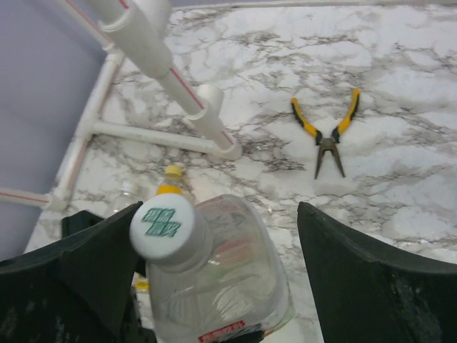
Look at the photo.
If you index the photo as a matrix with rows counted from the top, does the yellow cap near (172, 171) sit in an earlier row than the whitish bottle cap near (168, 229)?
Yes
If a depth cutoff kept only the closer of the yellow cap near (172, 171) and the whitish bottle cap near (168, 229), would the yellow cap near (172, 171) be kept?
No
